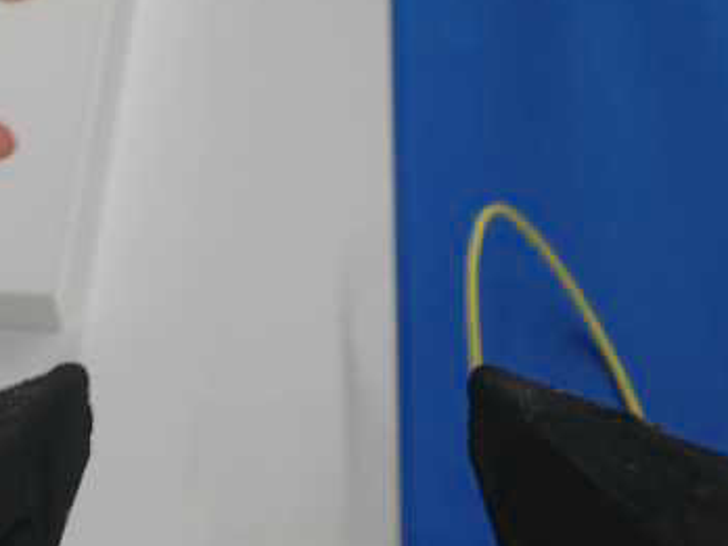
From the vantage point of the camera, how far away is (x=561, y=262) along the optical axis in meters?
0.369

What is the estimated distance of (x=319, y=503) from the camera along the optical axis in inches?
12.44

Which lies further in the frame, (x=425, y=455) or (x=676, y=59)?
(x=676, y=59)

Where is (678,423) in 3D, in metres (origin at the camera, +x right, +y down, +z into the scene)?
(0.079, 0.038, 0.342)

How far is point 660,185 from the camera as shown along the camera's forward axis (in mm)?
389

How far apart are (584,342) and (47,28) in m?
0.171

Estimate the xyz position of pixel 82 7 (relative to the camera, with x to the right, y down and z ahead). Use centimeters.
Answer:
(-8.0, -7.5, 37.7)

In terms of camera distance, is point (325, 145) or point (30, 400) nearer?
point (30, 400)

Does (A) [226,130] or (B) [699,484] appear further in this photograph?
(A) [226,130]

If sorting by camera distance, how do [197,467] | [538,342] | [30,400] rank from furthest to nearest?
[538,342]
[197,467]
[30,400]

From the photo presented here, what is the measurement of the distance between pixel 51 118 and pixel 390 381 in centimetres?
11.4

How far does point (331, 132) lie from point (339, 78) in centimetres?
2.2

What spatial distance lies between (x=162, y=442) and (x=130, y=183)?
0.273ft

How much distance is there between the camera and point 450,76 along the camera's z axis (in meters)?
0.408

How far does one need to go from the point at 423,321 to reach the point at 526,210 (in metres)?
0.050

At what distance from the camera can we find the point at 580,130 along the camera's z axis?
39.9 centimetres

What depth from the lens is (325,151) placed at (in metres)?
0.382

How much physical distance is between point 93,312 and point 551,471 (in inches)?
9.27

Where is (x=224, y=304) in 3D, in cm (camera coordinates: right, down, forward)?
(-3.6, 0.8, 34.7)

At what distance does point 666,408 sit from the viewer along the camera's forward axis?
13.55 inches

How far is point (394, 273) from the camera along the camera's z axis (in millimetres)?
362

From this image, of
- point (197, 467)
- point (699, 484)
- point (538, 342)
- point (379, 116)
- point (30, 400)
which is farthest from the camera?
point (379, 116)

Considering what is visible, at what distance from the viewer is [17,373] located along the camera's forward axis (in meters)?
0.324
